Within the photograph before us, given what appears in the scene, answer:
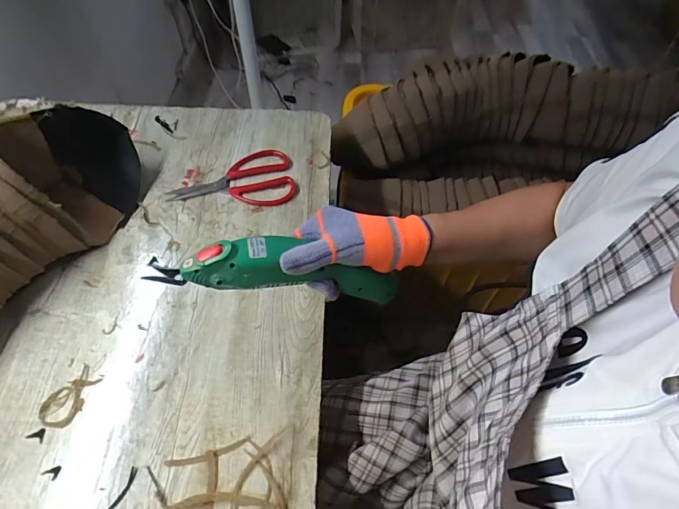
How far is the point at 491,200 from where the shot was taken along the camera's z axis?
0.448 meters

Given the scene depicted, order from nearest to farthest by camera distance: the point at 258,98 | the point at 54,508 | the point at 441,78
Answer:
the point at 54,508 < the point at 441,78 < the point at 258,98

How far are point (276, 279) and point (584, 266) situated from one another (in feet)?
0.804

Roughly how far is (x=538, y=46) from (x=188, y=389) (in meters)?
2.653

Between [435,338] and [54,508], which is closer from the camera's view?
[54,508]

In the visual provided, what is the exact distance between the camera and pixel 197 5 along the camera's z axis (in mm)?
1540

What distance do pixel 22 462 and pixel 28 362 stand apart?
11.4 cm

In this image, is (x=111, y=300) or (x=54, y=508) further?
(x=111, y=300)

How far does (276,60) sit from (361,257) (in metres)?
1.647

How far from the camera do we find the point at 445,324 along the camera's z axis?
3.676ft

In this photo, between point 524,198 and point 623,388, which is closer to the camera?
point 623,388

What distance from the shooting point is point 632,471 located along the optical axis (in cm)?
18.8

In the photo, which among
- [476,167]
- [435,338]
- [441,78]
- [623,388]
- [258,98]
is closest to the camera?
[623,388]

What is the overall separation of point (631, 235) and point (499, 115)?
719 mm

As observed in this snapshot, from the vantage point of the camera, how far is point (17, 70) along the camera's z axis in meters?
1.108

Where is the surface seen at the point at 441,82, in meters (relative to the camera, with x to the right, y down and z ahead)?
(0.206, -0.347, 0.855)

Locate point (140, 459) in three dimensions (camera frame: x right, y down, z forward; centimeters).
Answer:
(-20.3, 20.9, 43.1)

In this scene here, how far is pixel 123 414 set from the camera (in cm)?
45.7

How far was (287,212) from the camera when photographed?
2.040 feet

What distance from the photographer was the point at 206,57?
1.687m

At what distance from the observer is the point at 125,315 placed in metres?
0.527

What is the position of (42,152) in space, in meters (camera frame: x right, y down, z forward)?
(-0.382, -0.131, 0.544)

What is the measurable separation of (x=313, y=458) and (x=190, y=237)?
1.109 feet
